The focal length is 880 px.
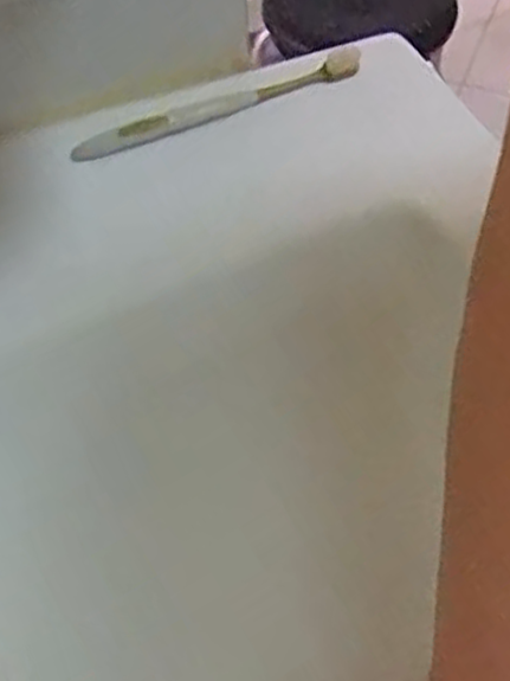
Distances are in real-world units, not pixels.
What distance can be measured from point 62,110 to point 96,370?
0.16 metres

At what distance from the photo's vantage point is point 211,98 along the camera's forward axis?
51.6cm

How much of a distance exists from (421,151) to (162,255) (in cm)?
16.1

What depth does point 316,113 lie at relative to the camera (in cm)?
51.8

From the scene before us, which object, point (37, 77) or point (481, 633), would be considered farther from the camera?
point (37, 77)

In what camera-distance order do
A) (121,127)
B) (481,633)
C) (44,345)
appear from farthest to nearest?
(121,127), (44,345), (481,633)

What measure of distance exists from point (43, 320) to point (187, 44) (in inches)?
7.80

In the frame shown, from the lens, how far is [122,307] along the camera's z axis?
1.517 feet

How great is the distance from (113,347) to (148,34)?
18.2 cm

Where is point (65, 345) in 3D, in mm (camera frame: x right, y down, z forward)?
(-95, 2, 453)

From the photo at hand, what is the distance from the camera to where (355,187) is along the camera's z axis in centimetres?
49.7

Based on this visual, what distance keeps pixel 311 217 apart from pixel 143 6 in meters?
0.15

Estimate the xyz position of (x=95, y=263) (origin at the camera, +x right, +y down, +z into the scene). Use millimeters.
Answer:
(-84, -41, 468)

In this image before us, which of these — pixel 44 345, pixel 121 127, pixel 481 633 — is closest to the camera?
pixel 481 633

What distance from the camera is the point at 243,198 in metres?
0.49

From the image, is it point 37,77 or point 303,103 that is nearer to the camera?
point 37,77

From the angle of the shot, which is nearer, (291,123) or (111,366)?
(111,366)

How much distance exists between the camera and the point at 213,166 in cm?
49.8

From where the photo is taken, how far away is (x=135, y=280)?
0.47 m

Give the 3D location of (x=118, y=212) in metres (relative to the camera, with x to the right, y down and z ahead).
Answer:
(-0.073, -0.070, 0.482)

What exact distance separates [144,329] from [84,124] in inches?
5.11

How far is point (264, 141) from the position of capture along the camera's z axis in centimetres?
50.8

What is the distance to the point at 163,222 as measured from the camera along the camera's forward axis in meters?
0.48
